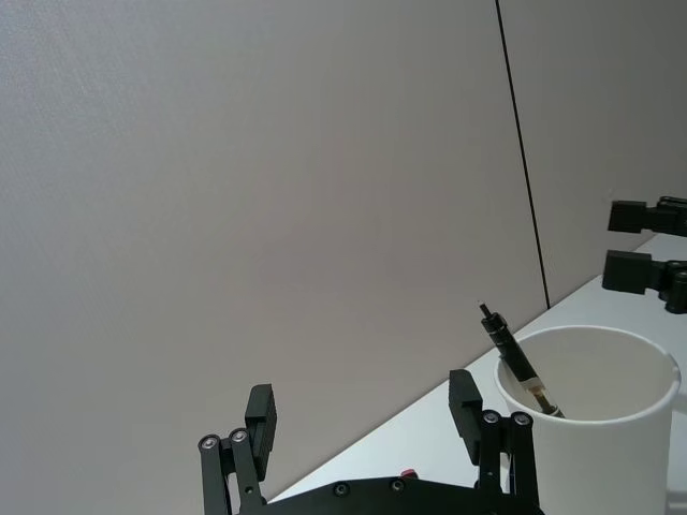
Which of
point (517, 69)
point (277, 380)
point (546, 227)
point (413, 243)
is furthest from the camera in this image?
point (546, 227)

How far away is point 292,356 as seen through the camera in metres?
0.343

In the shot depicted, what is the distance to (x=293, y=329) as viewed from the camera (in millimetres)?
341

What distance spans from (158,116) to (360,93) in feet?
0.510

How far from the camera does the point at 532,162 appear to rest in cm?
45.1

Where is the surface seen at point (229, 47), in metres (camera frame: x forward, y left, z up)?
(0.291, 0.080, 0.141)

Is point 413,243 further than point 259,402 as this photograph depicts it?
Yes

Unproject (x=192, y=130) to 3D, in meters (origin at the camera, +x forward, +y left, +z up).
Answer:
(0.286, 0.104, 0.082)

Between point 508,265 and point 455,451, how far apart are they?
203mm

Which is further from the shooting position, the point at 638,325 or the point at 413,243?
the point at 638,325

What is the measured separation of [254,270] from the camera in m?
0.319

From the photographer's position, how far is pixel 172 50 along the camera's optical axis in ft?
0.900

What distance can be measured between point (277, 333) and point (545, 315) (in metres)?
0.317

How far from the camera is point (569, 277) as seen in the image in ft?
1.667

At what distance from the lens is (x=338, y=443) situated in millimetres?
373

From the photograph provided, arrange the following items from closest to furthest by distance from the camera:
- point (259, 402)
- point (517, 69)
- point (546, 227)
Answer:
point (259, 402)
point (517, 69)
point (546, 227)

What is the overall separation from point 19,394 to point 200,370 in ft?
0.351

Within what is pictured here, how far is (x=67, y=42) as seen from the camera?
0.811ft

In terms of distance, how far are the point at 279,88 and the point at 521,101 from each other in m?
0.260

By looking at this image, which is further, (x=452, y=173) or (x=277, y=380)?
(x=452, y=173)

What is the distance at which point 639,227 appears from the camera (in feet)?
0.845

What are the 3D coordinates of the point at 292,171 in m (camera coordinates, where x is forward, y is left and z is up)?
(0.324, 0.040, 0.061)

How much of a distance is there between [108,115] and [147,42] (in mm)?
53
